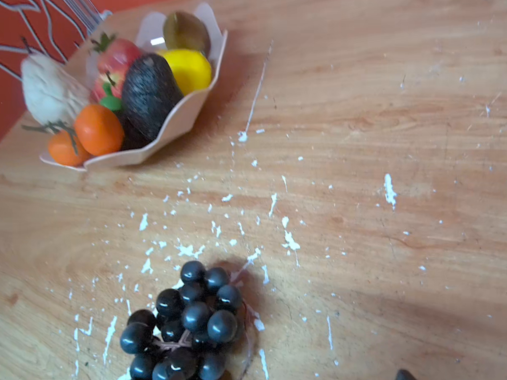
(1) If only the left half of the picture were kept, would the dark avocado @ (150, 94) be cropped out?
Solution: no
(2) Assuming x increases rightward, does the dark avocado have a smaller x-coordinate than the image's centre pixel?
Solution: yes
